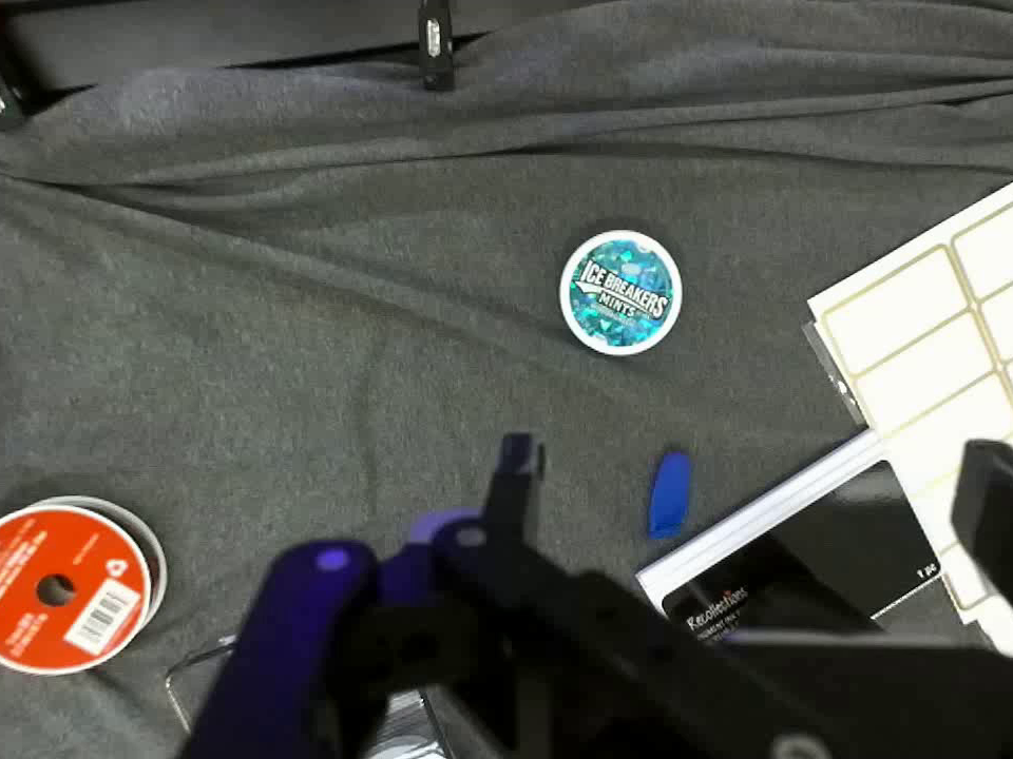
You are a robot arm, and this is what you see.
Input: Exceeds 48 millimeters in width: the mint tin?
Output: yes
Input: what is distance of the mint tin to the camera
(Unit: mm)
Output: 477
Input: Estimate how far from the lens the black-and-white package is. (Unit: mm)
Output: 526
